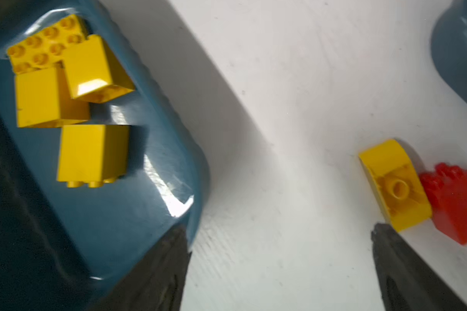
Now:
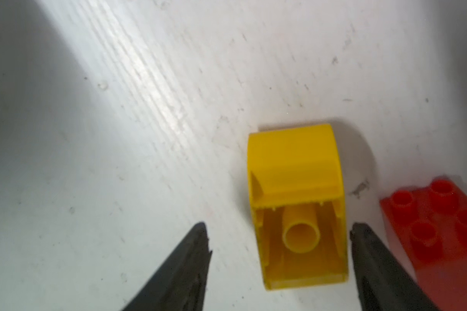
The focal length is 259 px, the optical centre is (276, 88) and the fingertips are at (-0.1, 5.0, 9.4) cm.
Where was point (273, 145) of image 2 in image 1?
[372, 152]
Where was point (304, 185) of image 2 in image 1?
[392, 163]
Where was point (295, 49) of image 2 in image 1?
[354, 113]
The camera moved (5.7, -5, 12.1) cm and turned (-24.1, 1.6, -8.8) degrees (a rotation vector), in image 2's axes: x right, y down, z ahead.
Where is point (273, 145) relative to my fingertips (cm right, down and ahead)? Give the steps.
Same point in image 1: (372, 152)
Lens distortion: small
With the camera's turn undone = (372, 152) rotated by (24.1, -1.6, 8.8) degrees = (359, 55)
Parallax in y = 55 − 145 = -90 px
Pixels from centre = 55 − 88 = -33 px
Depth = (focal length × move down − pixels from centre × move ahead) ÷ parallax = (259 × (-5) − (-33) × 12.1) ÷ (-90) = (-1295 − (-399.3)) ÷ (-90) = -895.7 ÷ (-90) = 10.0 cm
Right of the camera = (x − centre x) × depth ÷ focal length = (273 − 276) × 10.0 ÷ 259 = -0.1 cm
Down from the camera = (y − centre y) × depth ÷ focal length = (145 − 88) × 10.0 ÷ 259 = 2.2 cm
Offset = (right, down, depth) − fingertips = (-0.1, 2.2, 10.0) − (-0.1, 5.0, 9.4) = (0.0, -2.8, 0.6) cm
Between the fingers? no
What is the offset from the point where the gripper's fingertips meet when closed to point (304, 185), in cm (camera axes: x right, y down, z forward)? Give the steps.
Same point in image 1: (392, 163)
Lens distortion: small
With the camera's turn undone = (392, 163) rotated by (24.1, -1.6, 8.8) degrees = (375, 67)
Parallax in y = 67 − 185 = -118 px
Pixels from centre = 67 − 88 = -21 px
Depth = (focal length × move down − pixels from centre × move ahead) ÷ parallax = (259 × (-5) − (-21) × 12.1) ÷ (-118) = (-1295 − (-254.1)) ÷ (-118) = -1040.9 ÷ (-118) = 8.8 cm
Right of the camera ≈ 0.9 cm
Down from the camera ≈ 3.1 cm
Offset = (right, down, depth) − fingertips = (0.9, 3.1, 8.8) − (-0.1, 5.0, 9.4) = (1.0, -1.9, -0.6) cm
Between the fingers? no
